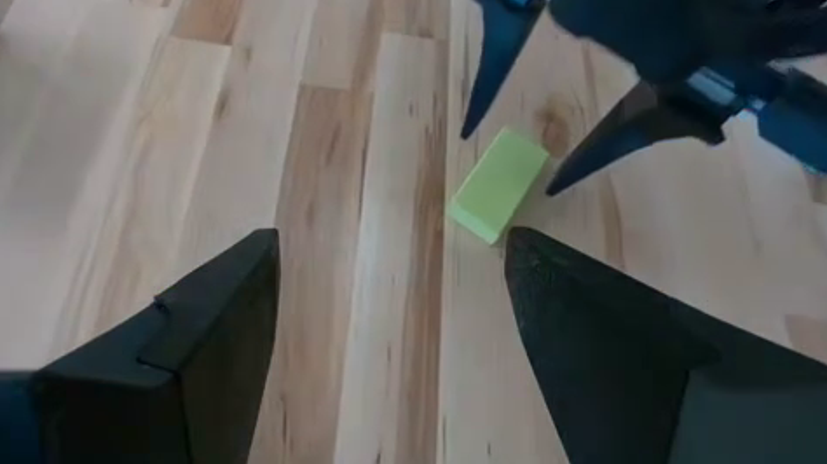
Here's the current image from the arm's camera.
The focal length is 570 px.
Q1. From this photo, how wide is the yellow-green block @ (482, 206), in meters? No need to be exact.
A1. About 0.03 m.

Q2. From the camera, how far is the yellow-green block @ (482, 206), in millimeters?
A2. About 297 mm.

